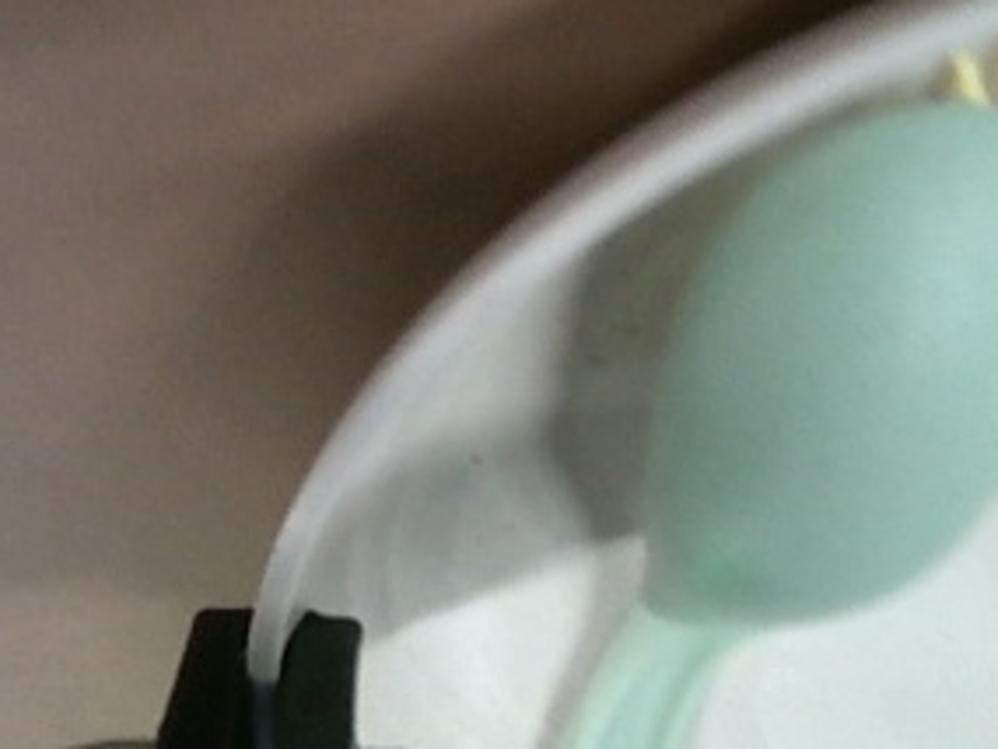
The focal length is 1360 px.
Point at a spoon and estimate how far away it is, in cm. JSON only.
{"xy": [880, 323], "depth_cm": 12.6}
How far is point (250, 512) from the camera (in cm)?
17.8
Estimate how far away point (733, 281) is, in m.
0.128
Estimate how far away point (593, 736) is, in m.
0.180
